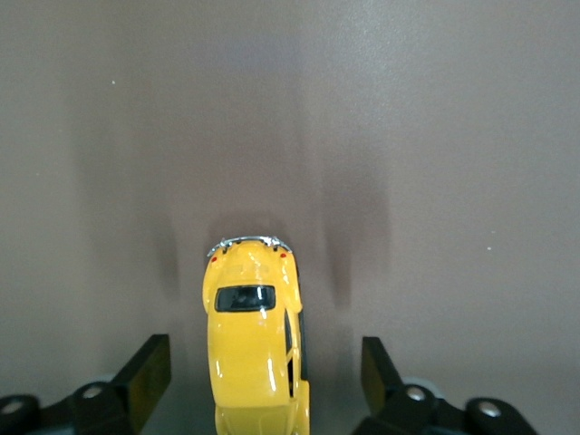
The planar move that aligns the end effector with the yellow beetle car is 0.6 cm to the left and 2.5 cm up.
